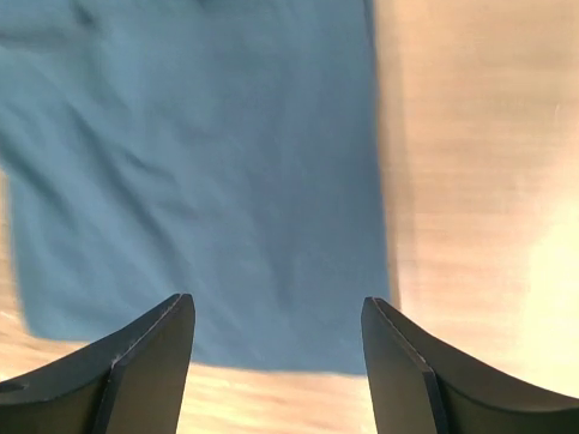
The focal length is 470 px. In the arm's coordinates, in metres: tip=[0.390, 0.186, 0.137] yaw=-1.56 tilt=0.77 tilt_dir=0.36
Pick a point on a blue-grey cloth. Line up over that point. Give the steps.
Blue-grey cloth: pixel (179, 119)
Going straight down, the gripper lands at: (346, 252)
Error right in the picture ~ -0.101 m
Error up in the picture ~ 0.073 m
Picture right, in the arm's axes = (cos(yaw), sin(yaw)) = (cos(-1.56), sin(-1.56)) = (0.011, -1.000)
Picture up, in the arm's axes = (-sin(yaw), cos(yaw)) = (1.000, 0.011)
Move = error right * picture right + error up * picture up = -0.101 * (0.011, -1.000) + 0.073 * (1.000, 0.011) = (0.072, 0.102) m
New position = tip + move = (0.390, 0.186) + (0.072, 0.102) = (0.462, 0.288) m
Length of the move = sqrt(0.072**2 + 0.102**2) = 0.125 m
Lined up already (within 0.02 m)? 0.125 >= 0.02, so no
